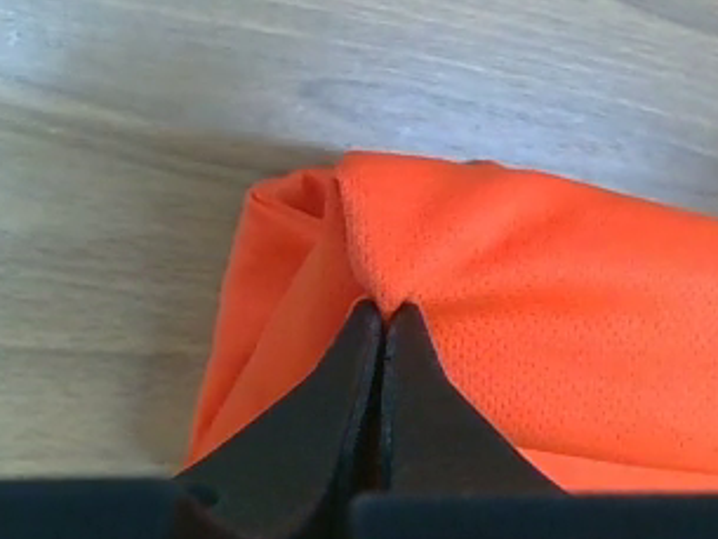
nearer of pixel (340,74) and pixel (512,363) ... pixel (512,363)
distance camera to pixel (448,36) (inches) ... 9.0
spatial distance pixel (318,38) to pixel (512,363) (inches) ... 4.1
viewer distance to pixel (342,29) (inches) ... 8.7
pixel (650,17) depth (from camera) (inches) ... 9.6
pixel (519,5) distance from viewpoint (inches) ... 9.2
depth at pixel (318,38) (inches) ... 8.7
